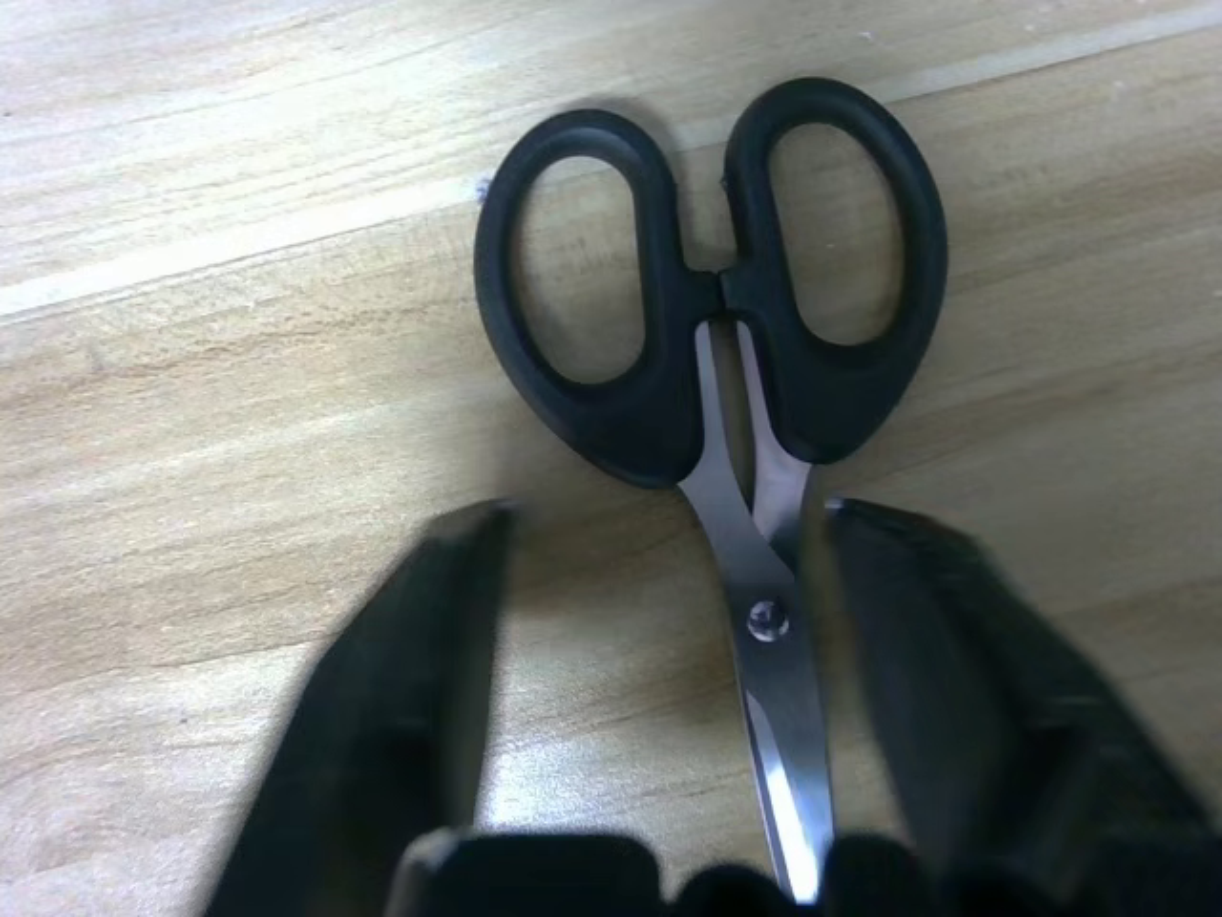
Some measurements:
Operator: What would the coordinates of the handle be in the camera's reference frame (x right, y down, z forward), in centimeters?
Robot: (3.1, -1.0, 10.6)
Operator: What is the position of the scissors in centimeters, measured from the camera along the axes x right, y down, z forward?
Robot: (0.6, -0.5, 10.7)
